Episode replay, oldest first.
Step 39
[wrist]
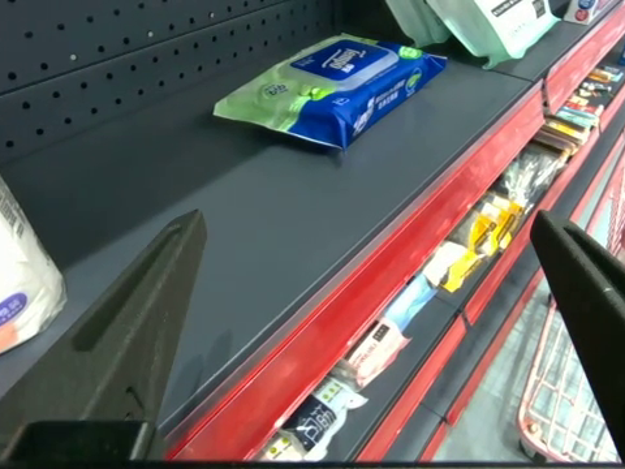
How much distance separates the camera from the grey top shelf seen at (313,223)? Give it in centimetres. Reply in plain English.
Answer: The distance from the camera to the grey top shelf seen at (313,223) is 29.7cm.
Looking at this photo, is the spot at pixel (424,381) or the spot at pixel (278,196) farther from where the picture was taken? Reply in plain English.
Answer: In terms of distance to the camera, between the spot at pixel (424,381) and the spot at pixel (278,196) the larger belongs to the spot at pixel (424,381).
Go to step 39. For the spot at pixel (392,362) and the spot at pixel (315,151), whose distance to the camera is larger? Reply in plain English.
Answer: Checking the spot at pixel (392,362) against the spot at pixel (315,151), the farther from the camera turns out to be the spot at pixel (392,362).
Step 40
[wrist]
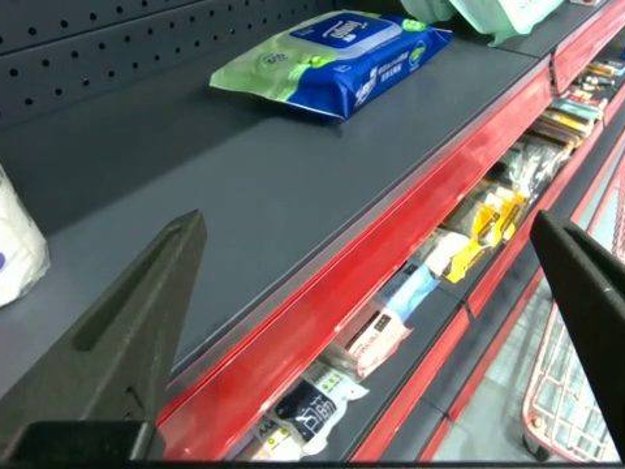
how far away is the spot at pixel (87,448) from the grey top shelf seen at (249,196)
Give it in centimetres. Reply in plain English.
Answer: Taking depth into account, the grey top shelf seen at (249,196) and the spot at pixel (87,448) are 22.6cm apart.
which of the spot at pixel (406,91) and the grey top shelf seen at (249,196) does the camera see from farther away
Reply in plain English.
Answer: Between the spot at pixel (406,91) and the grey top shelf seen at (249,196), the object deeper in the scene is the spot at pixel (406,91).
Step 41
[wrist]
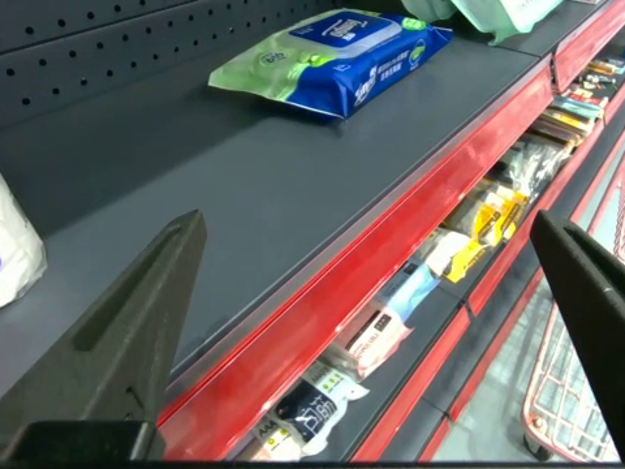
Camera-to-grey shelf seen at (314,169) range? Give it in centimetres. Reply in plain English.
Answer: From where the picture was taken, the grey shelf seen at (314,169) is about 29.7cm away.
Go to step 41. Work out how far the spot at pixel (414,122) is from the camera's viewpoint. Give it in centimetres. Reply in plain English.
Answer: Along the camera's viewing axis, the spot at pixel (414,122) is 33.9cm out.
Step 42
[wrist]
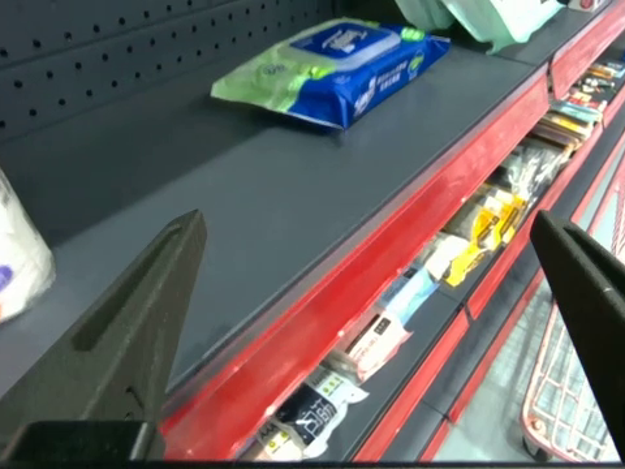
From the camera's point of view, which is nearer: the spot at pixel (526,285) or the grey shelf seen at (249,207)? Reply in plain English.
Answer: Comparing the spot at pixel (526,285) and the grey shelf seen at (249,207), the smaller distance from the camera belongs to the grey shelf seen at (249,207).
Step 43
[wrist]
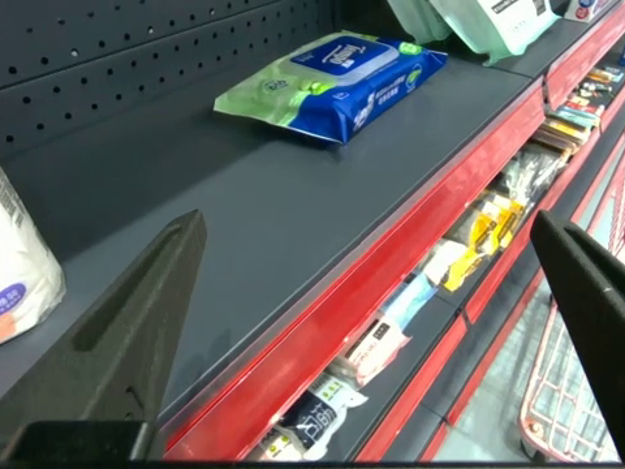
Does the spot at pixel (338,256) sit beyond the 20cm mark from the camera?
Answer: Yes
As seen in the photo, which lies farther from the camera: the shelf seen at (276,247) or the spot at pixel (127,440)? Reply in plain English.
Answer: Of the shelf seen at (276,247) and the spot at pixel (127,440), the one with the larger depth is the shelf seen at (276,247).
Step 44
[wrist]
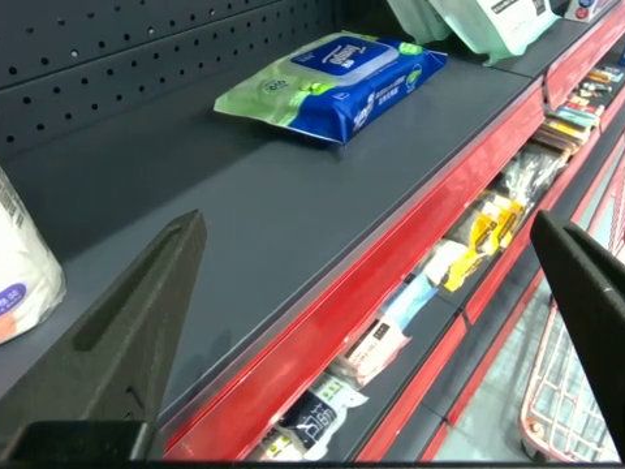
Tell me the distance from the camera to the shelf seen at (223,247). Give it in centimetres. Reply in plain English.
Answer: From where the picture was taken, the shelf seen at (223,247) is about 28.0cm away.
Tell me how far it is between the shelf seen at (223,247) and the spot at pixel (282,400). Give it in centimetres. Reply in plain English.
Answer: Straight-line distance, the shelf seen at (223,247) to the spot at pixel (282,400): 10.3cm.
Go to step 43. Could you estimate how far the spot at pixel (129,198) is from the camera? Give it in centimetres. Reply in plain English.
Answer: The camera sees the spot at pixel (129,198) at a depth of 32.5cm.
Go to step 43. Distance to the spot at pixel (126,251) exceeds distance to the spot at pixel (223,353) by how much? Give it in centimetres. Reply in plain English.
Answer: From the camera, the spot at pixel (126,251) is more distant than the spot at pixel (223,353) by 6.3cm.
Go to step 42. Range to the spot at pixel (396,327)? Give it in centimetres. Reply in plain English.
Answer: Relative to the camera, the spot at pixel (396,327) sits at a depth of 67.3cm.
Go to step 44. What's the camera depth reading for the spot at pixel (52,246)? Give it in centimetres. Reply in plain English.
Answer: Along the camera's viewing axis, the spot at pixel (52,246) is 29.2cm out.
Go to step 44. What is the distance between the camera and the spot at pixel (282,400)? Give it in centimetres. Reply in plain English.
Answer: The spot at pixel (282,400) is at a depth of 23.7cm.
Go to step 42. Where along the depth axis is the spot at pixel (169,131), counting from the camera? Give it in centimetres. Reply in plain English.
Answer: The estimated depth of the spot at pixel (169,131) from the camera is 36.6cm.
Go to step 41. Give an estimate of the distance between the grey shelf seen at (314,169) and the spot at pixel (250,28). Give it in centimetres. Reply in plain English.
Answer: Taking depth into account, the grey shelf seen at (314,169) and the spot at pixel (250,28) are 25.9cm apart.
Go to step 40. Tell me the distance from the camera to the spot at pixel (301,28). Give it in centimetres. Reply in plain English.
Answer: The spot at pixel (301,28) is at a depth of 37.9cm.
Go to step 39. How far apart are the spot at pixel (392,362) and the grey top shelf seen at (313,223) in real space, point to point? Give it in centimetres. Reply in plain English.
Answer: Measured in 3D, the distance from the spot at pixel (392,362) to the grey top shelf seen at (313,223) is 45.8cm.
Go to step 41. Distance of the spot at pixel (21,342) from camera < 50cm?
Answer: Yes
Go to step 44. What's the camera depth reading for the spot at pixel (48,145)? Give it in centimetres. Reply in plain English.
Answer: The distance from the camera to the spot at pixel (48,145) is 37.2cm.
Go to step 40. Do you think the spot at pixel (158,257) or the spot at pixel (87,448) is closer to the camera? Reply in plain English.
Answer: Looking at the spot at pixel (158,257) and the spot at pixel (87,448), what sits nearer the lens is the spot at pixel (87,448).
